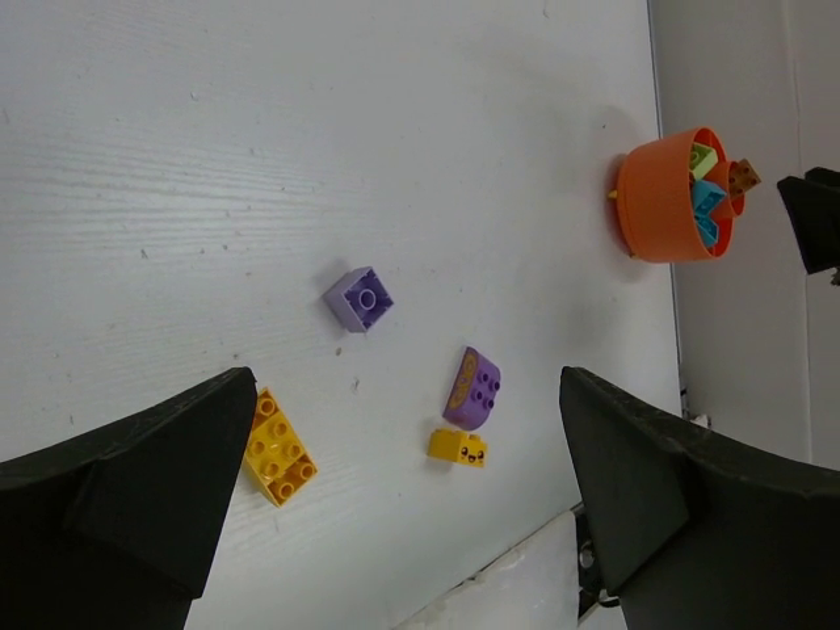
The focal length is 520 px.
What left-right shift would put the TCP in line with the yellow-orange lego located at (460, 446)?
Right: 3.3 cm
How deep is the yellow-orange lego located at (460, 446) relative to the fingertips, in the gripper's pointing direction?
8.6 cm
